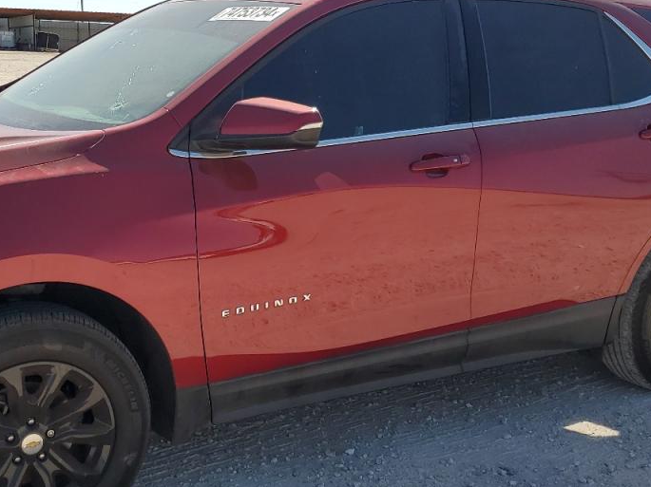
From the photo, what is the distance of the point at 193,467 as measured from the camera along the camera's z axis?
361 centimetres

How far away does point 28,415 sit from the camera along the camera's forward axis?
282cm

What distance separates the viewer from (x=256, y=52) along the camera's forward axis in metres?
3.20

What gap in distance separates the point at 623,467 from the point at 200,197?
214 centimetres

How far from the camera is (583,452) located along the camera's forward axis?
3966 millimetres

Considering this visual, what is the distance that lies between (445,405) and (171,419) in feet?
5.34

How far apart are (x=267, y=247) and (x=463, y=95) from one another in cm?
111

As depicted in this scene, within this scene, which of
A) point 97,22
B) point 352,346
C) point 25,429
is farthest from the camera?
point 97,22

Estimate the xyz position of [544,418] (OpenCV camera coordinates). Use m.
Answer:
(1.00, 0.80, 4.27)

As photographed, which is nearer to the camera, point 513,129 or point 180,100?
point 180,100

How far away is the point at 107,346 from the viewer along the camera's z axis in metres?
2.90

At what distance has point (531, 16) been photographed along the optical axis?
156 inches

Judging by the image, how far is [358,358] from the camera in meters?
3.49

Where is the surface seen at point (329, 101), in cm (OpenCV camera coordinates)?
(1, -52, 334)

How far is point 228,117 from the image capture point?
116 inches

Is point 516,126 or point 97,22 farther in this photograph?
point 97,22

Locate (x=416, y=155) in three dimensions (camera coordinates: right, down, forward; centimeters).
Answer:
(34, -33, 346)

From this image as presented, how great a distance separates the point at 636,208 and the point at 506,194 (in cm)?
78

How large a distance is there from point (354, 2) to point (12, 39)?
2343 inches

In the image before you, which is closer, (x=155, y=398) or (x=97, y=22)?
(x=155, y=398)

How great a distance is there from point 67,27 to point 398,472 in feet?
206

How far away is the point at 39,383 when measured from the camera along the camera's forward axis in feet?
9.32

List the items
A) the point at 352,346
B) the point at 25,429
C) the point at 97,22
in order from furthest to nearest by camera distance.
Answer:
the point at 97,22 → the point at 352,346 → the point at 25,429
